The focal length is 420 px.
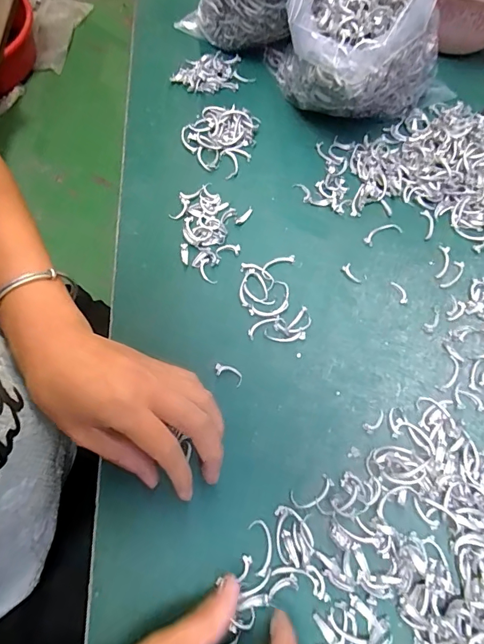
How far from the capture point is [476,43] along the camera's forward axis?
1.367 feet

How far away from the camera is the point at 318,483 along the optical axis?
0.308m

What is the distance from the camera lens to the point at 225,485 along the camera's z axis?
0.305 m

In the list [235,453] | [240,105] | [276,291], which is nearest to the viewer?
[235,453]

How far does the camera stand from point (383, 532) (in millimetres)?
295

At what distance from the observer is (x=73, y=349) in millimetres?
262

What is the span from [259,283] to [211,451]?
139mm

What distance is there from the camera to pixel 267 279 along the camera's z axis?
1.150ft

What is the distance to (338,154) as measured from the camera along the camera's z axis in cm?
39.4

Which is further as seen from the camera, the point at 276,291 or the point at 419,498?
the point at 276,291

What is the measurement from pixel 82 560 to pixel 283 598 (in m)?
0.175

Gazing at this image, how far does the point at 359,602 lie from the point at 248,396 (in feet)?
0.448

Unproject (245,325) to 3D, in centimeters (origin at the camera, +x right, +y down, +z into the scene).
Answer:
(0.1, 0.0, 34.0)

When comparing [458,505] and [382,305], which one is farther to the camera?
[382,305]

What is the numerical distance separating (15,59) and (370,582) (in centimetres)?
164.3

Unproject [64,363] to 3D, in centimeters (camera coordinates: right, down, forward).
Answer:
(-10.8, 2.4, 25.7)

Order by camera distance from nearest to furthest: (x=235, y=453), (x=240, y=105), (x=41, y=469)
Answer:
(x=41, y=469) < (x=235, y=453) < (x=240, y=105)

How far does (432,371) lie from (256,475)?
0.153 metres

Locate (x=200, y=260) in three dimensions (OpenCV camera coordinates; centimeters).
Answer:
(-3.5, -5.3, 35.2)

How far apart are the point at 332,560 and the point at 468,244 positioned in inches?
10.56

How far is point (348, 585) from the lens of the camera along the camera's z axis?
289 mm

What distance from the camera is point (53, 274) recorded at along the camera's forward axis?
0.295 metres

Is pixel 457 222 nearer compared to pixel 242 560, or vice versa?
pixel 242 560
